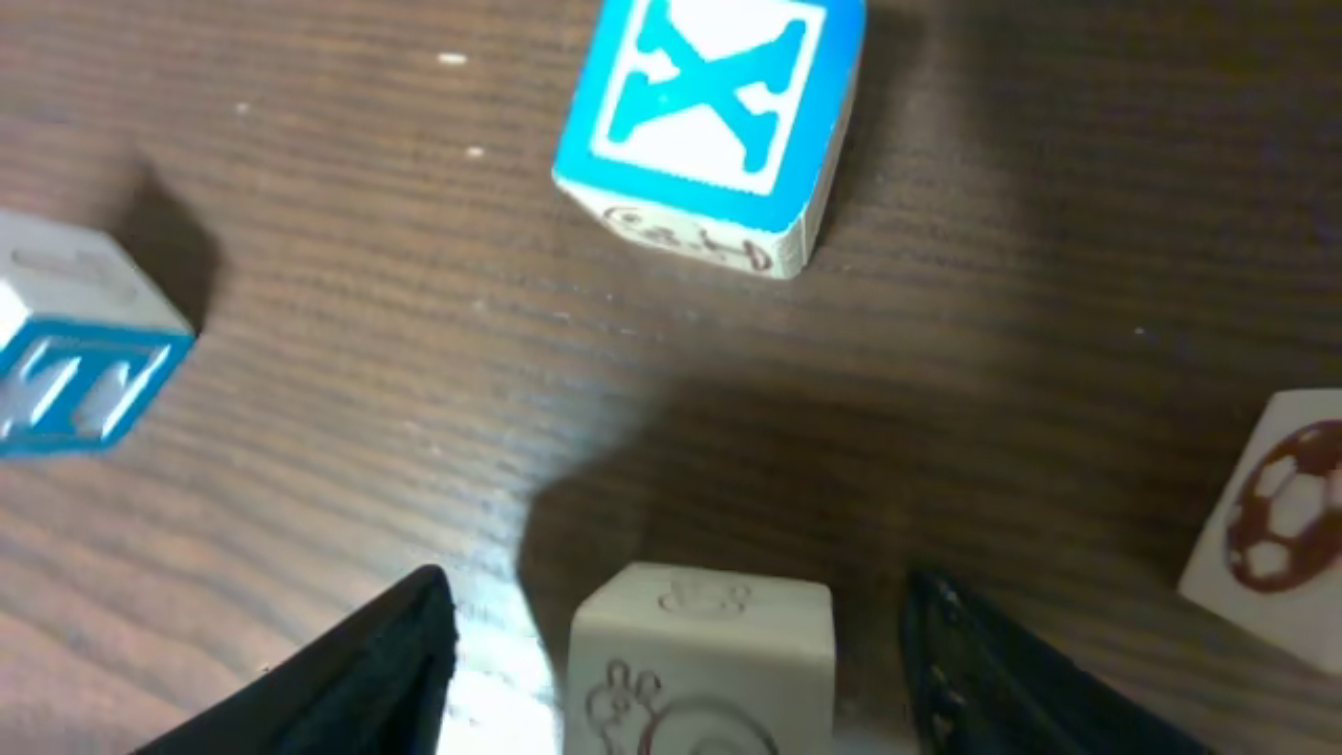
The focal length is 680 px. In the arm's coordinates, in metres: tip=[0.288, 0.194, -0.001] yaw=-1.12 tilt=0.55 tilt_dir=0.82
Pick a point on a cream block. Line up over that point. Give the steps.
Cream block: pixel (703, 655)
Where the gripper would land: (663, 624)
Error right in the image ≈ 0.009 m
Error up in the image ≈ 0.002 m
Image right, in the arm's axes = (cos(yaw), sin(yaw)) = (cos(-1.12), sin(-1.12)) = (0.436, -0.900)
Image up, in the arm's axes = (-sin(yaw), cos(yaw)) = (0.900, 0.436)
Move = error right · image right + error up · image up = 0.009 · (0.436, -0.900) + 0.002 · (0.900, 0.436) = (0.006, -0.007) m
New position = tip + move = (0.288, 0.194) + (0.006, -0.007) = (0.294, 0.187) m
Distance to move = √(0.006² + (-0.007)²) = 0.009 m
Already lined up (within 0.02 m)? 0.009 < 0.02, so yes
